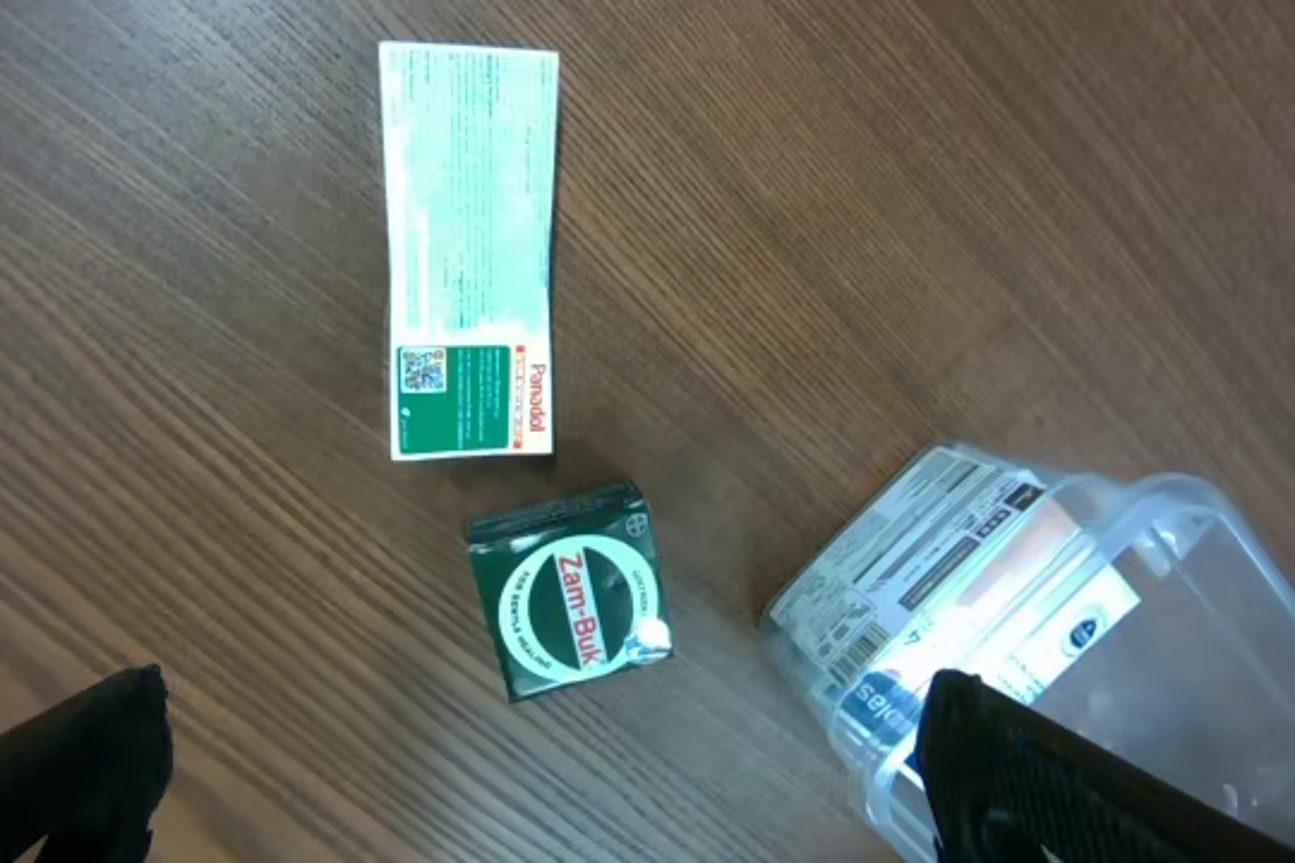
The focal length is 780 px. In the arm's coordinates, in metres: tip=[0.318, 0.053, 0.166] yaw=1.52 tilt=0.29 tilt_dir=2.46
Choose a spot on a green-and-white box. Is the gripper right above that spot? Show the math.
Green-and-white box: at (468, 97)
Spot straight below the gripper: (463, 433)
Gap right in the image ≈ 0.002 m
Gap up in the image ≈ 0.097 m
Image right, in the arm's axes = (cos(yaw), sin(yaw)) = (cos(1.52), sin(1.52)) = (0.051, 0.999)
Image up, in the arm's axes = (-sin(yaw), cos(yaw)) = (-0.999, 0.051)
Move = gap right × image right + gap up × image up = 0.002 × (0.051, 0.999) + 0.097 × (-0.999, 0.051) = (-0.097, 0.007) m
Goal = tip + move = (0.318, 0.053) + (-0.097, 0.007) = (0.221, 0.060) m
Distance to move = √((-0.097)² + 0.007²) = 0.097 m
Lined up (within 0.02 m)? 0.097 ≥ 0.02, so no
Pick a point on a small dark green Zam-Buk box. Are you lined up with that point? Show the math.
Small dark green Zam-Buk box: at (564, 554)
Spot straight below the gripper: (463, 433)
Gap right in the image ≈ 0.032 m
Gap up in the image ≈ -0.042 m
Image right, in the arm's axes = (cos(yaw), sin(yaw)) = (cos(1.52), sin(1.52)) = (0.051, 0.999)
Image up, in the arm's axes = (-sin(yaw), cos(yaw)) = (-0.999, 0.051)
Move = gap right × image right + gap up × image up = 0.032 × (0.051, 0.999) + (-0.042) × (-0.999, 0.051) = (0.044, 0.030) m
Goal = tip + move = (0.318, 0.053) + (0.044, 0.030) = (0.362, 0.083) m
Distance to move = √(0.044² + 0.030²) = 0.053 m
Lined up (within 0.02 m)? 0.053 ≥ 0.02, so no
